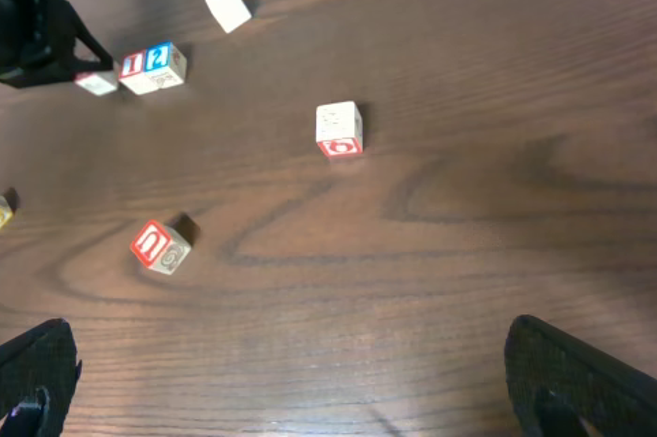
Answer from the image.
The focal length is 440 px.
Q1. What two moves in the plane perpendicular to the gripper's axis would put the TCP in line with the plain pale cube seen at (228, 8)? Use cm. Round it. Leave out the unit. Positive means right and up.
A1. [-6, 5]

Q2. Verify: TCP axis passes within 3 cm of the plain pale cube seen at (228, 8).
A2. Nope

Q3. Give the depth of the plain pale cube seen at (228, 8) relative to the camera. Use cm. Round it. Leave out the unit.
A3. 43

